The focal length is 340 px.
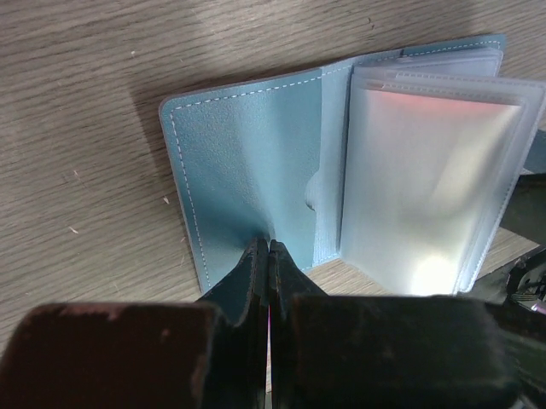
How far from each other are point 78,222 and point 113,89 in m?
0.050

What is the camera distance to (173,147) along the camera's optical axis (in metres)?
0.115

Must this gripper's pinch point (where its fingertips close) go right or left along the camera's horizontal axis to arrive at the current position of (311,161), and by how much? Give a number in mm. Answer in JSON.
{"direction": "right", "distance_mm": 19}

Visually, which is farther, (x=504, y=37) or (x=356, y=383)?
(x=504, y=37)

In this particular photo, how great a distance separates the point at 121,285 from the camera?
0.467ft

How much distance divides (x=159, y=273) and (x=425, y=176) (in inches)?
4.59

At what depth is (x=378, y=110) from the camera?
0.129 m

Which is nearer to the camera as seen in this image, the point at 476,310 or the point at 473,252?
the point at 476,310

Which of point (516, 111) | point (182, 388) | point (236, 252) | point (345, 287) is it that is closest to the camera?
point (182, 388)

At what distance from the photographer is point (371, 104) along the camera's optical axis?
0.427 feet

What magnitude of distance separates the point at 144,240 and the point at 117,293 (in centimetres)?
2.9

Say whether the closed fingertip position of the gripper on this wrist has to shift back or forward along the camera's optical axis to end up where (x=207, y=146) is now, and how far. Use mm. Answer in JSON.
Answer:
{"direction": "back", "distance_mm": 29}

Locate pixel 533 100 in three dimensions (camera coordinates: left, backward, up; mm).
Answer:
(-78, -100, 32)

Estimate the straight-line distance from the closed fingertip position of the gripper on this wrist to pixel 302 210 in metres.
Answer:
0.023

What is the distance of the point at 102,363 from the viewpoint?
3.0 centimetres

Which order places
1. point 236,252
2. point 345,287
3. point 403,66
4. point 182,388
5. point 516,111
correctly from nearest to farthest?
1. point 182,388
2. point 516,111
3. point 403,66
4. point 236,252
5. point 345,287

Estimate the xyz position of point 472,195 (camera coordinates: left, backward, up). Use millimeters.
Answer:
(-71, -119, 4)

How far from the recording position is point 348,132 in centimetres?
14.4

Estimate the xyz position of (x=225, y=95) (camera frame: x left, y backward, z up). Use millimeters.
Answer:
(16, -114, 38)

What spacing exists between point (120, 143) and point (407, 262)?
12.4 cm

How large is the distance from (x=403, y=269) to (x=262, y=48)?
10.9 cm

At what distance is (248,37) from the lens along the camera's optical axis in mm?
113

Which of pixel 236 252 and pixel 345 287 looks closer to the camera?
pixel 236 252

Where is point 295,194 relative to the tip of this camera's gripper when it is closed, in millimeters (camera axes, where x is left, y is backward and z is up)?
(-13, 2, 23)

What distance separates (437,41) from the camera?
0.144 meters

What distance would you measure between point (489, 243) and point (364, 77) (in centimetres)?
8.0

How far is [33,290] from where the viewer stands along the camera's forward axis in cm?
12.8
